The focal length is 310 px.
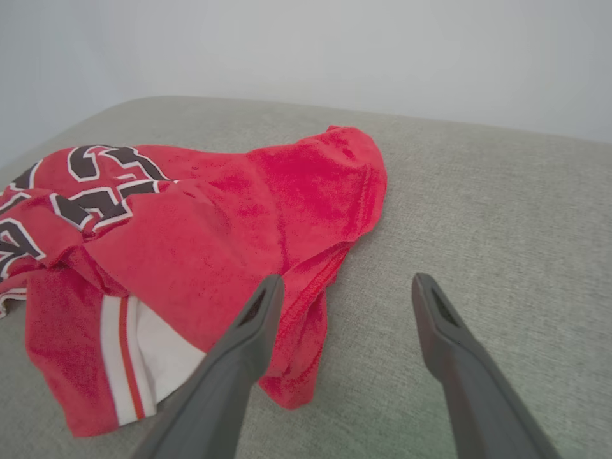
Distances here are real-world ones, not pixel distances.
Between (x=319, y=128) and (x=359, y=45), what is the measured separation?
19.6 cm

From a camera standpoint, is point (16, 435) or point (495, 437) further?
point (16, 435)

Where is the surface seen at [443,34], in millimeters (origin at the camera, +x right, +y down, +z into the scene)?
(177, -253, 385)

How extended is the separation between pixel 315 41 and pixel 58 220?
16.88 inches

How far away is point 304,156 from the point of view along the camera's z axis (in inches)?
8.58

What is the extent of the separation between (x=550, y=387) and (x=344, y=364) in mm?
97

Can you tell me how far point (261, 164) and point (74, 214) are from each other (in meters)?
0.115

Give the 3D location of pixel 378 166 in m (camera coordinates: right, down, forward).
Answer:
(0.051, -0.045, 0.219)

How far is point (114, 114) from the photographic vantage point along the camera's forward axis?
0.558 m

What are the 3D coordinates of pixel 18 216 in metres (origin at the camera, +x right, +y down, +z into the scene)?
(-0.161, -0.007, 0.188)

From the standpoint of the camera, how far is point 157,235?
0.551 feet

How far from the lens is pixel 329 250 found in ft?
0.618

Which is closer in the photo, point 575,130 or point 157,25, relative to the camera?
point 575,130

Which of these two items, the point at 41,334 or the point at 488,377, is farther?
the point at 41,334

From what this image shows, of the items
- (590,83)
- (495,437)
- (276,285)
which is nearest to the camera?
(495,437)

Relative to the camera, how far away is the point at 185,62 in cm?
63.2

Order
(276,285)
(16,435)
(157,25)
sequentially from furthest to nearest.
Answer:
(157,25), (16,435), (276,285)

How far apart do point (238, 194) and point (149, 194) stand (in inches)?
1.98

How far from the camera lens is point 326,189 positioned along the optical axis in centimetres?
20.8

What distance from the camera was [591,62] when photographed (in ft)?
1.056

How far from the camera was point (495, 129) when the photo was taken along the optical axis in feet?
0.963

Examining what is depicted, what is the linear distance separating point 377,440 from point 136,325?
0.478 feet

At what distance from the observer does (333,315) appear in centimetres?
18.1
